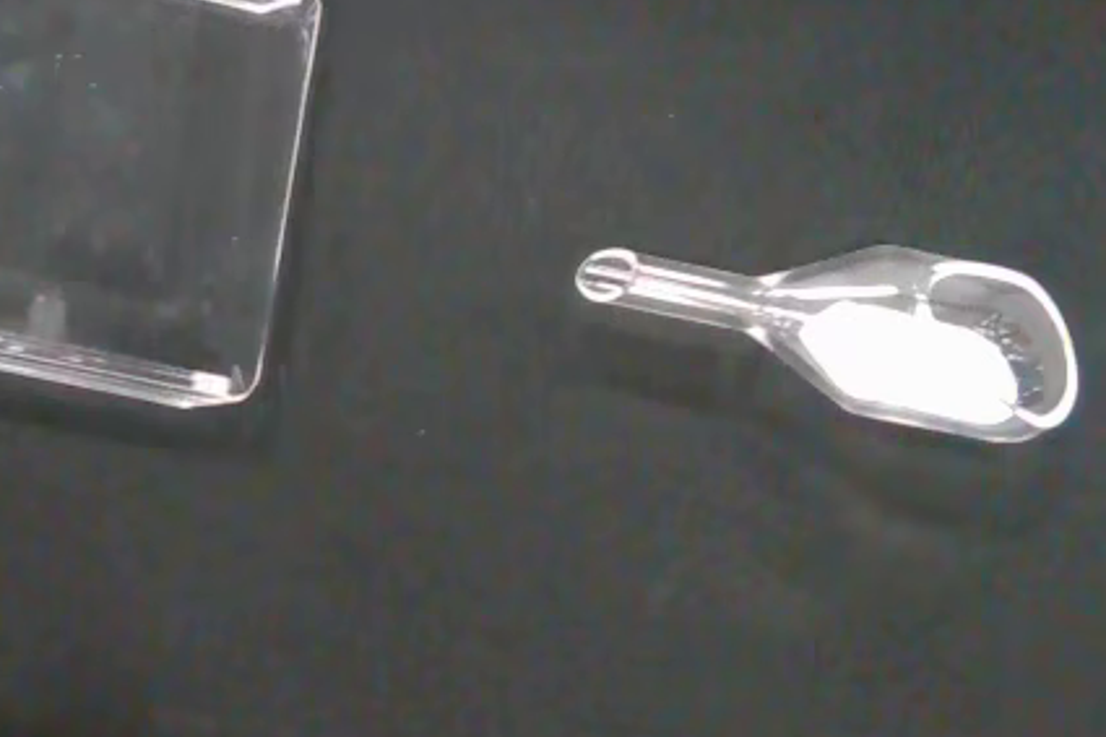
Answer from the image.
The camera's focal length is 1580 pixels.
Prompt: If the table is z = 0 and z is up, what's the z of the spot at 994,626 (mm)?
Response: 0 millimeters

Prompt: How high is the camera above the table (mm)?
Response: 290 millimeters

